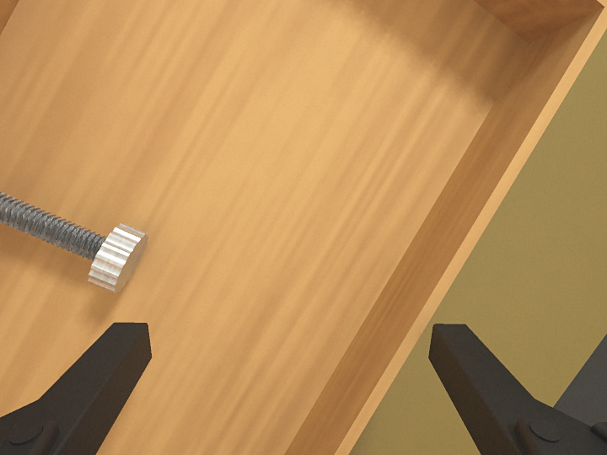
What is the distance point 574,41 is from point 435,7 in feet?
0.138

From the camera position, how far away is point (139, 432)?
0.125 metres

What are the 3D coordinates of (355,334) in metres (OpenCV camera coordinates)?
(0.018, 0.038, 0.131)

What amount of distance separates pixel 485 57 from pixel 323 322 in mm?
106

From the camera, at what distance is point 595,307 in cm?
14.7

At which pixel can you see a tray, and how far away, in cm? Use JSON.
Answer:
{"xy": [262, 195], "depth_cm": 12.1}

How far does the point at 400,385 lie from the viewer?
0.139 meters

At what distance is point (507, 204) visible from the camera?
13.6 cm

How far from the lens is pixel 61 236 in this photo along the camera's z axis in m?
0.102

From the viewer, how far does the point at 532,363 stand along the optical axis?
146 millimetres

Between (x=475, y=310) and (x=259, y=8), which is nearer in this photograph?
(x=259, y=8)

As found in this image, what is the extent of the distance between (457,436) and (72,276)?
0.498 feet

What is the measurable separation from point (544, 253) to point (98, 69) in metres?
0.166

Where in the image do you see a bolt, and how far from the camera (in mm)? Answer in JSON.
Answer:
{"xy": [81, 241], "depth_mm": 103}

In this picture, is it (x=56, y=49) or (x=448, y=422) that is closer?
(x=56, y=49)

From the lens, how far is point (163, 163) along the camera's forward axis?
0.115 m

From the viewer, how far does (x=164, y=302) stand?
0.396ft

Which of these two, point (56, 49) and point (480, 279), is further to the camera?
point (480, 279)

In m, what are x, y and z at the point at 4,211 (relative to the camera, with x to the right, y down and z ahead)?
(-0.080, -0.004, 0.099)
